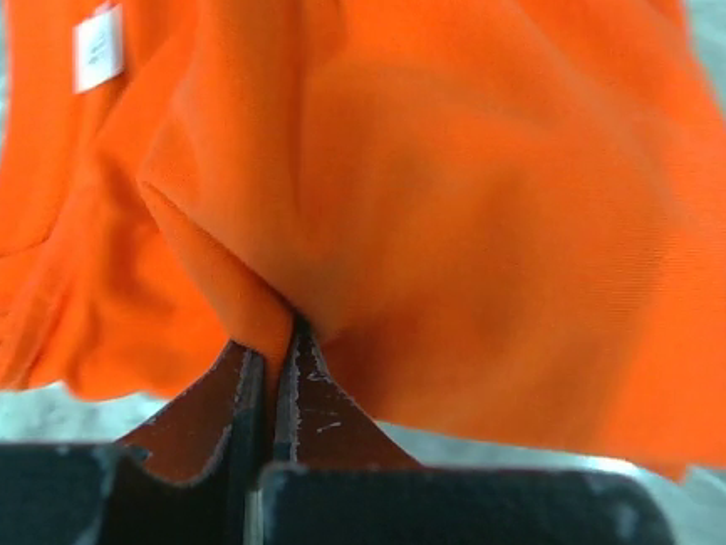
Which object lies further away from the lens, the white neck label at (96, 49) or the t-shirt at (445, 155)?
the white neck label
